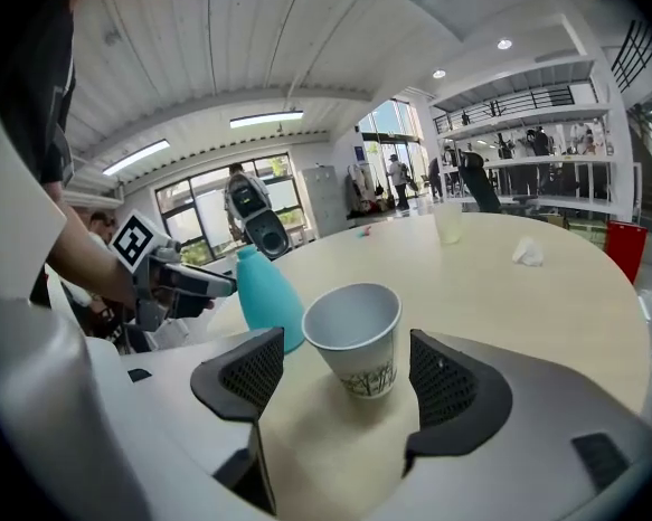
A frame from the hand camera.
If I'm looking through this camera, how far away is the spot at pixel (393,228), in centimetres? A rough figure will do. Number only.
68
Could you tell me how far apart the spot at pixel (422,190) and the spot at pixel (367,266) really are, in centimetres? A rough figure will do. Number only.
756
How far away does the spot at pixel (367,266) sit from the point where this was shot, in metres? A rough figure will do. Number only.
0.41
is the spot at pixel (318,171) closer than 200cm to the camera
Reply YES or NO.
NO
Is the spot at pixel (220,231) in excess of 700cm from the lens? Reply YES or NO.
NO
